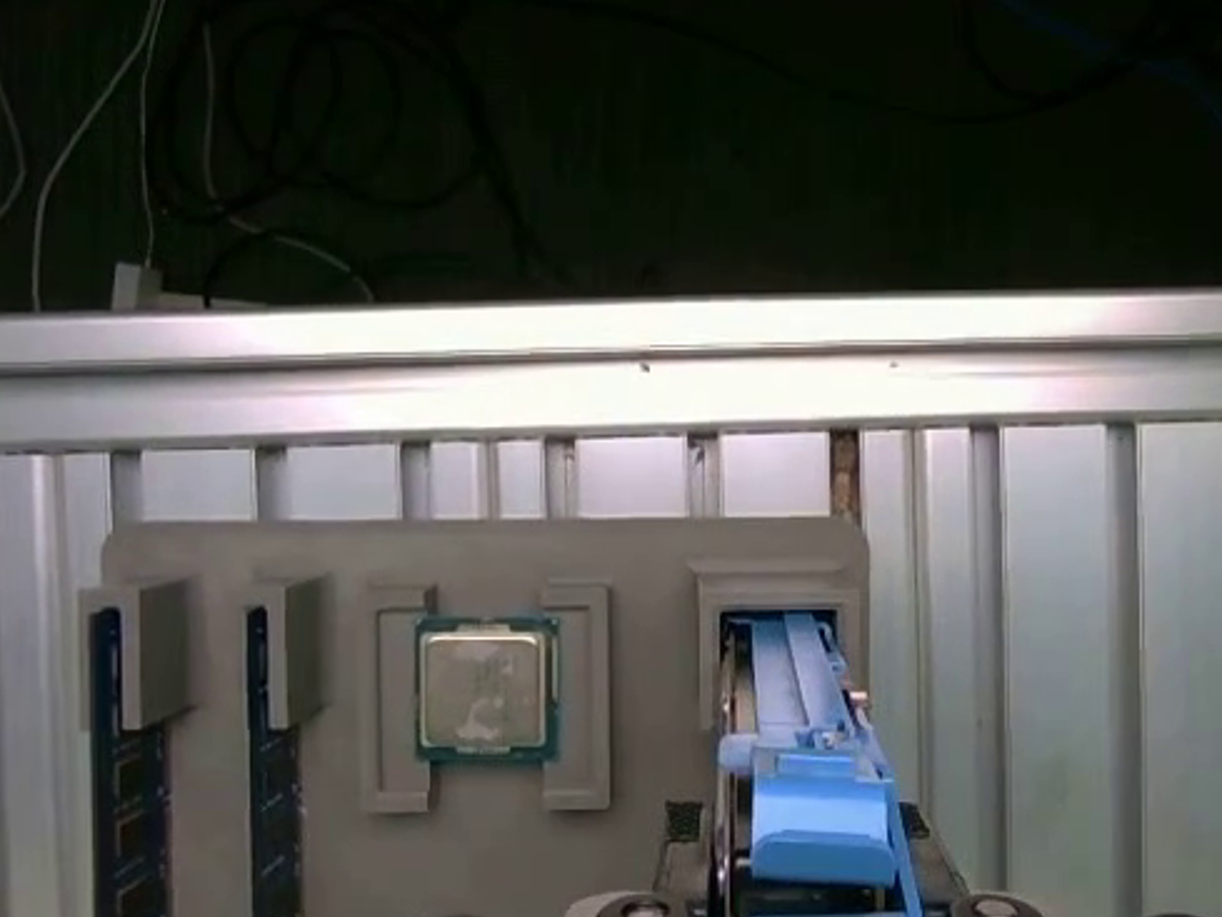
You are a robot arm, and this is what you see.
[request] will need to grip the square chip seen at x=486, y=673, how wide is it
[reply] Around 1.4 in across.
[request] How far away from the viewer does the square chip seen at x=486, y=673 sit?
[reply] Depth: 10.0 in.
